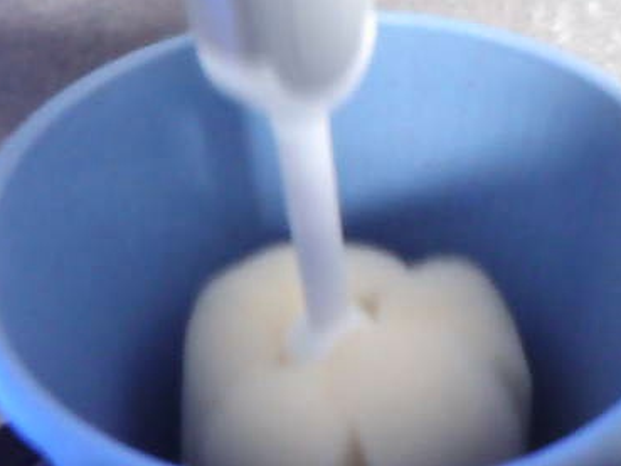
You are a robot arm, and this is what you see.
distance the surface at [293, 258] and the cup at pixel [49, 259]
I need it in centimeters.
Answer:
approximately 3.9 centimeters
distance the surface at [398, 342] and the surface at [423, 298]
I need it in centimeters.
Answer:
approximately 1.1 centimeters
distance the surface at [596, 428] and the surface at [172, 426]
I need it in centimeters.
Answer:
approximately 7.7 centimeters
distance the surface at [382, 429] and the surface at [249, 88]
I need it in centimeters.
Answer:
approximately 4.7 centimeters
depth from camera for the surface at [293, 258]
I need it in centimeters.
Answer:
approximately 11.7 centimeters
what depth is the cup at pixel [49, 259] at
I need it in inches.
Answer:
approximately 3.5 inches
